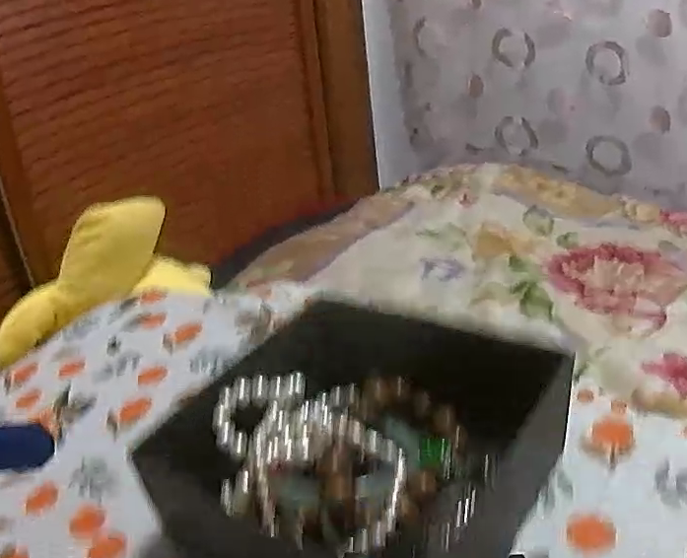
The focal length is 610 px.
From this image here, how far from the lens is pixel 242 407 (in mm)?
255

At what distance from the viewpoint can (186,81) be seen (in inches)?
40.49

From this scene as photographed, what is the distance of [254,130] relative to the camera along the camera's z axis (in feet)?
3.894

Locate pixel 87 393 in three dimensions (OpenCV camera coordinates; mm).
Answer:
(-168, 65, 365)

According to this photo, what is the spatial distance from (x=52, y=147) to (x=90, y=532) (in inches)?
29.24

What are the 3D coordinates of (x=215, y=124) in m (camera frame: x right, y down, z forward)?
(-0.242, -0.296, 1.104)

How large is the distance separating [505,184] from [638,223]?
0.306 metres

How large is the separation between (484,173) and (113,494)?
1.234 meters

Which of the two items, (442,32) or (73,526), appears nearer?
(73,526)

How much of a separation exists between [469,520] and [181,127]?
3.282 ft

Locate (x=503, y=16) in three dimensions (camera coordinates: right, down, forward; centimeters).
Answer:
(50.2, -93.3, 191.7)

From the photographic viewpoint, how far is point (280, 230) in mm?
1233

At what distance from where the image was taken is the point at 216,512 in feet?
0.611

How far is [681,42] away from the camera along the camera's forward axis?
159.5 cm

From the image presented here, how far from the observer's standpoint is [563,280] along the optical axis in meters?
0.996

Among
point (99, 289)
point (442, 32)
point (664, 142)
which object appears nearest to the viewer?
point (99, 289)

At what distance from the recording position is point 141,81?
953 mm

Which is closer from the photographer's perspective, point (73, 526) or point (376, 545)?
point (376, 545)

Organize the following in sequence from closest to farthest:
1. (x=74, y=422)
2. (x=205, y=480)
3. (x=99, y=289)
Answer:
1. (x=205, y=480)
2. (x=74, y=422)
3. (x=99, y=289)

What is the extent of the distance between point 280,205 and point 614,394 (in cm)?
81.1

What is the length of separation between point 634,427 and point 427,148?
7.058 feet

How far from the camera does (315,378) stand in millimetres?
299

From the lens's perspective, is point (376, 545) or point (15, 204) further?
point (15, 204)
